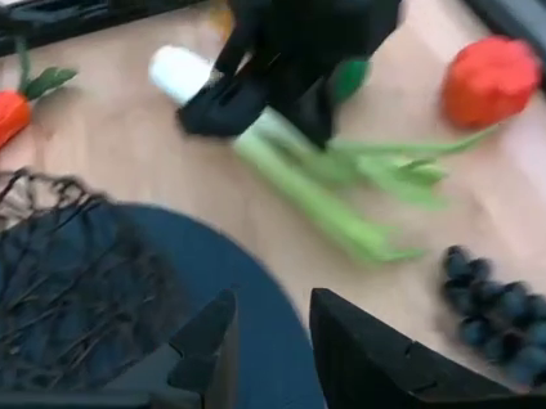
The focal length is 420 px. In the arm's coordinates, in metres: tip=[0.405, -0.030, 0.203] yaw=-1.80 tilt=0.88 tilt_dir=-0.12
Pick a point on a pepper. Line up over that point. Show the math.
Pepper: pixel (0, 121)
Going straight down, the gripper lands at: (288, 405)
Offset right in the picture: about -0.267 m
Offset up in the picture: about 0.264 m
Picture right, in the arm's axes = (cos(yaw), sin(yaw)) = (cos(-1.80), sin(-1.80)) = (-0.227, -0.974)
Picture up, in the arm's axes = (-sin(yaw), cos(yaw)) = (0.974, -0.227)
Move = offset right * picture right + offset up * picture up = -0.267 * (-0.227, -0.974) + 0.264 * (0.974, -0.227) = (0.318, 0.200) m
Target = tip + move = (0.405, -0.030) + (0.318, 0.200) = (0.723, 0.170) m
Distance to move = sqrt(0.318^2 + 0.200^2) = 0.376 m
Lined up already (within 0.02 m)? 0.376 >= 0.02, so no
